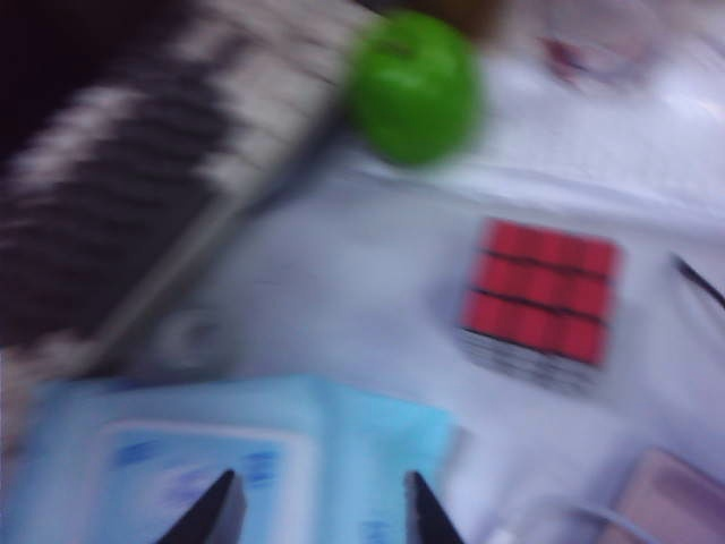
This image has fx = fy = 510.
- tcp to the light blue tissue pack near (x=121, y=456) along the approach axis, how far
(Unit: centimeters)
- About 11.1 centimeters along the axis.
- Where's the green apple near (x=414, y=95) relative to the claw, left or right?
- The green apple near (x=414, y=95)? right.
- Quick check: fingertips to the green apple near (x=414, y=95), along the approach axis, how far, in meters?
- Something like 0.220 meters.
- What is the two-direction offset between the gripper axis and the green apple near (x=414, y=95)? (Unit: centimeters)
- Aligning the claw with the green apple near (x=414, y=95) in the gripper's frame takes 2.9 centimeters to the right and 2.9 centimeters up.
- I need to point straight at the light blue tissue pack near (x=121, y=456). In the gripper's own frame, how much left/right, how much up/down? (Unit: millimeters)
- Move 113 millimeters to the left and 120 millimeters down.
